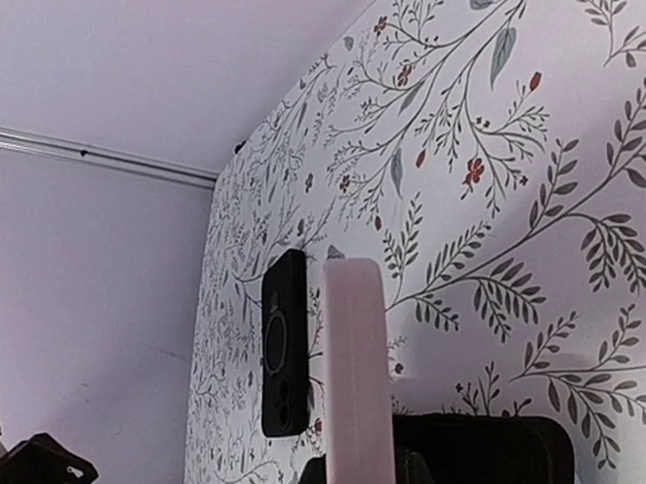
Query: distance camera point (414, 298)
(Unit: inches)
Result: 9.1 in
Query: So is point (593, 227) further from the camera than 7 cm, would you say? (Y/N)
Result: Y
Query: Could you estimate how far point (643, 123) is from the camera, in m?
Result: 0.123 m
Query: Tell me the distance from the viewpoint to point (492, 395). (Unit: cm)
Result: 16.8 cm
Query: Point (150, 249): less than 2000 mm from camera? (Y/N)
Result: Y
